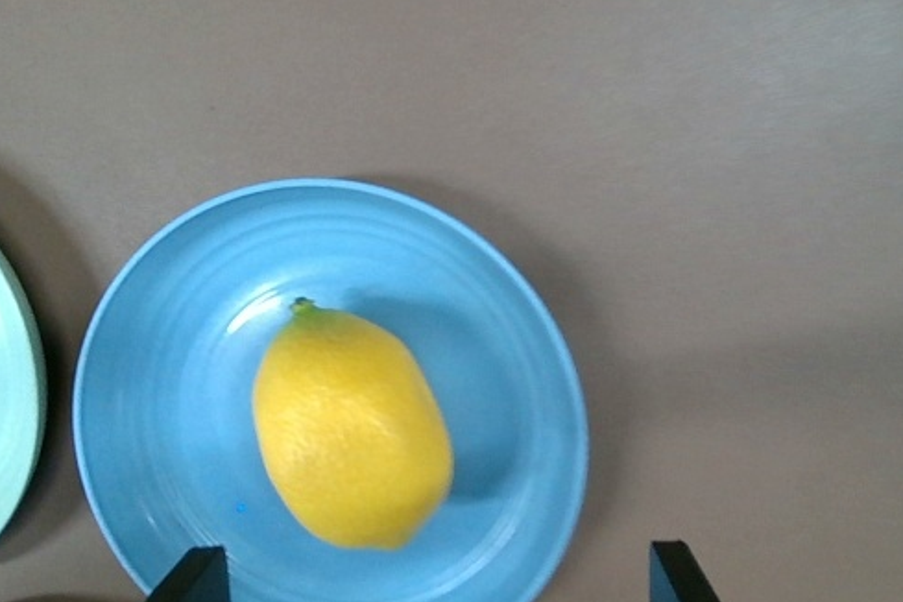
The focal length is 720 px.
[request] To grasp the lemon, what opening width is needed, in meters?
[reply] 0.074 metres.
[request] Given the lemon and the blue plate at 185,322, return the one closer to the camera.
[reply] The lemon.
